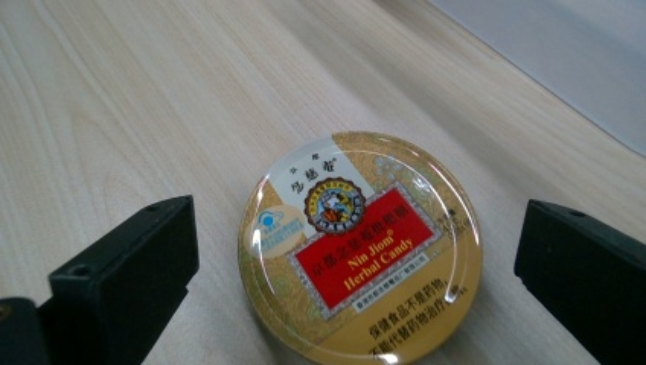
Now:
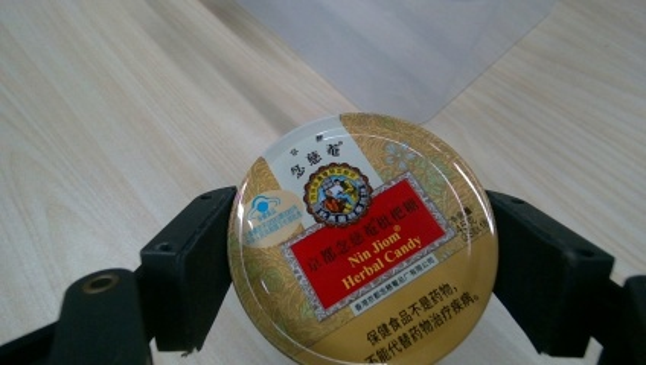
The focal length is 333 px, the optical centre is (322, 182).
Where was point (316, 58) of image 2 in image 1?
[523, 57]
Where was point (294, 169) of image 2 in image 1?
moved
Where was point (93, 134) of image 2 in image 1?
[212, 157]
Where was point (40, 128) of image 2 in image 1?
[142, 145]
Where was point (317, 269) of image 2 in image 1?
moved
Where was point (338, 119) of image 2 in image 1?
moved
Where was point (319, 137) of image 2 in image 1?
moved
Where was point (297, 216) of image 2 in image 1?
moved
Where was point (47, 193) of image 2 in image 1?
hidden
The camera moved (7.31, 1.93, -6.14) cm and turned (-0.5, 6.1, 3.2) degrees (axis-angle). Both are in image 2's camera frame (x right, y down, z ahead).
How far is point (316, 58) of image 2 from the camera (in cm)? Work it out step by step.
Match in image 1: (523, 57)
Lens distortion: small
With the camera's turn undone = (523, 57) rotated by (0.5, -6.1, -3.2) degrees = (471, 51)
Disparity in x = 471 - 316 = 155 px
Pixels from centre = 471 - 322 = 149 px
Depth = (focal length × move right - pixels from centre × move ahead) / disparity = (333 × 7.31 - 149 × (-6.14)) / 155 = (2434.23 - (-914.86)) / 155 = 3349.09 / 155 = 21.6 cm
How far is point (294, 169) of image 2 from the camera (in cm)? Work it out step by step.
Match in image 1: it moved, so can't triangulate
Depth by eye ≈ 7.8 cm
